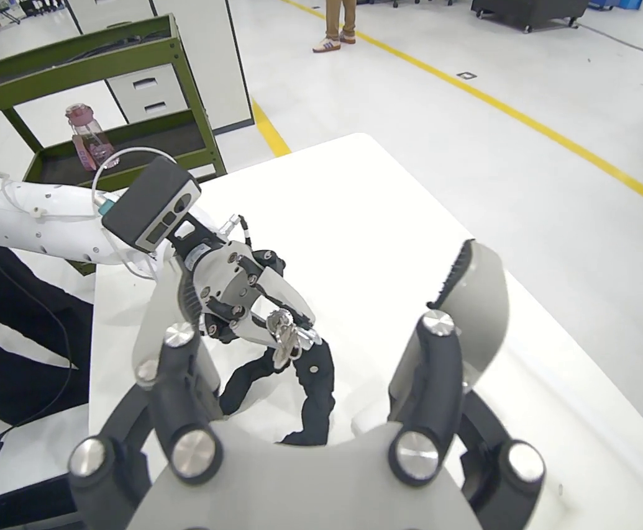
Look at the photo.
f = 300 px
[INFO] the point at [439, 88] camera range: 210 centimetres
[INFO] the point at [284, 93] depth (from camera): 222 centimetres
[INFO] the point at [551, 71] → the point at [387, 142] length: 170 centimetres
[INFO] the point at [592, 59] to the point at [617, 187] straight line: 187 centimetres
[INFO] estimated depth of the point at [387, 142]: 174 centimetres
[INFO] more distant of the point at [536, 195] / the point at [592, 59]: the point at [592, 59]
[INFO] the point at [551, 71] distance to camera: 217 centimetres
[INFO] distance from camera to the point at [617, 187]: 139 centimetres
